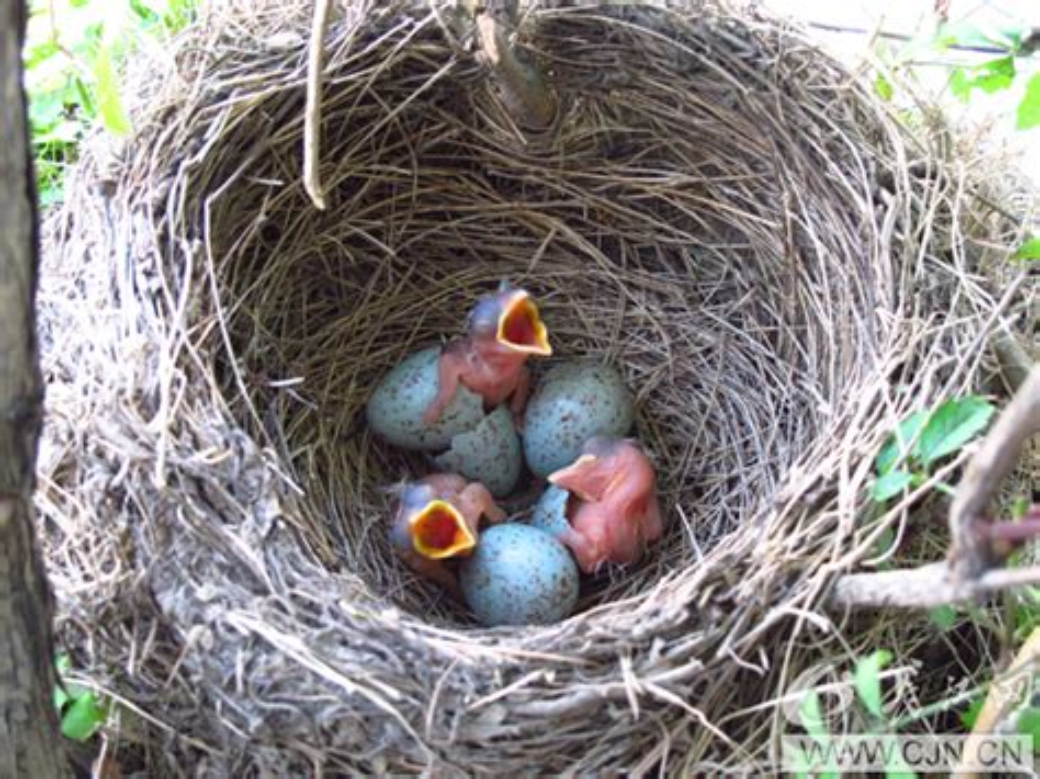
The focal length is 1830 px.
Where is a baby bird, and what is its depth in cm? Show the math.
Location: (492, 352)
Endpoints: (433, 422), (532, 301)
Size in pixels = √((532 − 433)² + (422 − 301)²) = 156 px
Physical size ≈ 3.4 cm
Distance = focal length × physical size ÷ size in pixels = 1830 × 3.4 ÷ 156 = 39.9 cm
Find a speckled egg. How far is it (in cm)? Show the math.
Location: (518, 578)
Endpoints: (459, 569), (575, 586)
Size in pixels = √((575 − 459)² + (586 − 569)²) = 117 px
Physical size ≈ 2.5 cm
Distance = focal length × physical size ÷ size in pixels = 1830 × 2.5 ÷ 117 = 39.1 cm
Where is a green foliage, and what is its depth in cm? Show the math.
Location: (927, 444)
Endpoints: (874, 486), (984, 400)
Size in pixels = √((984 − 874)² + (486 − 400)²) = 140 px
Physical size ≈ 2.5 cm
Distance = focal length × physical size ÷ size in pixels = 1830 × 2.5 ÷ 140 = 32.7 cm
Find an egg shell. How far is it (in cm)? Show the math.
Location: (573, 413)
Endpoints: (527, 457), (619, 374)
Size in pixels = √((619 − 527)² + (457 − 374)²) = 124 px
Physical size ≈ 2.8 cm
Distance = focal length × physical size ÷ size in pixels = 1830 × 2.8 ÷ 124 = 41.3 cm
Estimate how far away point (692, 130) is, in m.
0.403
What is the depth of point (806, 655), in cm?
33.1
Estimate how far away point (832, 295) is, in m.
0.379
